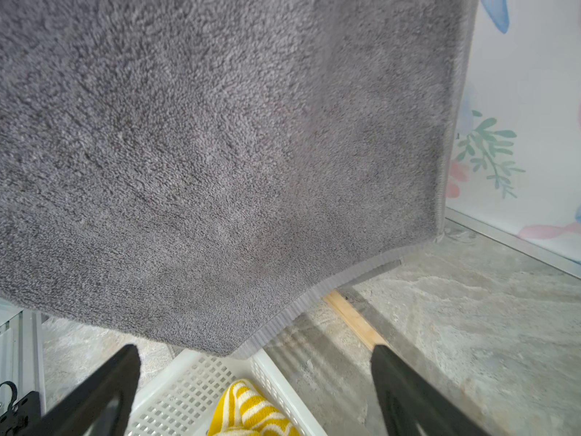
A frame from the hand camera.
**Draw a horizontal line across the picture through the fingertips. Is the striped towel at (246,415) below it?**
yes

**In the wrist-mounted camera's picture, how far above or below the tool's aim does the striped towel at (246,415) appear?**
down 21.8 cm

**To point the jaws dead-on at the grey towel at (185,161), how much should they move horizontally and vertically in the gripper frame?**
left 3.7 cm, up 5.8 cm

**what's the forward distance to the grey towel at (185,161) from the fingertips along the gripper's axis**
approximately 5.6 cm

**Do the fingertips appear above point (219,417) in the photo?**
yes

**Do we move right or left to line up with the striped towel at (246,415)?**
left

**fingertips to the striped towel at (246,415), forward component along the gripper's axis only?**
approximately 9.0 cm

